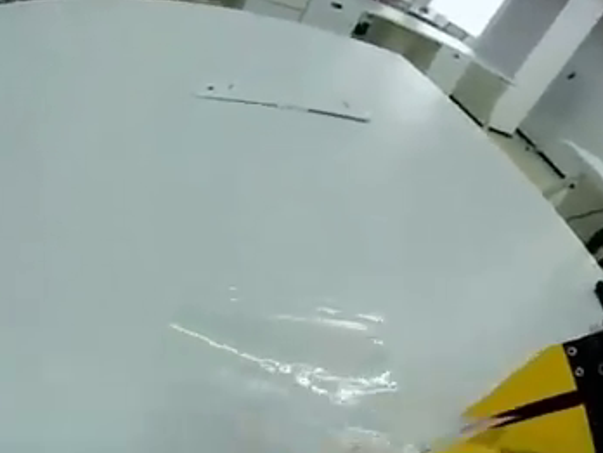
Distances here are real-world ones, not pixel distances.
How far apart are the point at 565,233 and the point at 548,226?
0.06m

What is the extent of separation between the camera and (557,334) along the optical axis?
0.36 meters

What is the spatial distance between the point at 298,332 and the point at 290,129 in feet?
0.97

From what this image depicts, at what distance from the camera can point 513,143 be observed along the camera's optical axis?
13.250ft

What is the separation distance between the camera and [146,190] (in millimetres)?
319

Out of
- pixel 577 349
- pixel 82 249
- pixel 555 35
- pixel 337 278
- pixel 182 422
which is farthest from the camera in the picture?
pixel 555 35

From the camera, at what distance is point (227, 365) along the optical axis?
229 mm

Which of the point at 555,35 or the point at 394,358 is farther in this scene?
the point at 555,35

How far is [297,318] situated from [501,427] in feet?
0.62

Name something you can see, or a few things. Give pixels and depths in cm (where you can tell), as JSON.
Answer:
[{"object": "thin strip", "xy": [281, 106], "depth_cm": 52.1}, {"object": "clear zip bag", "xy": [286, 353]}, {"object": "white table", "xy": [30, 236]}]

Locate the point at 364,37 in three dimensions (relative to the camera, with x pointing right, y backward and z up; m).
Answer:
(0.515, -3.204, 1.846)

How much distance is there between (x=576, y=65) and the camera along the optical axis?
3.67 m

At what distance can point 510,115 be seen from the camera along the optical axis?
3.97 m

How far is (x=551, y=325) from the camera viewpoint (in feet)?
1.22

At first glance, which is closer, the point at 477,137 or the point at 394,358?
the point at 394,358

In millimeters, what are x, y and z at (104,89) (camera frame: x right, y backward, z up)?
(-271, -417, 185)

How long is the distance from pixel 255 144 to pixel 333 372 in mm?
278

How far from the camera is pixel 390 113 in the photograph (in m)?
0.66
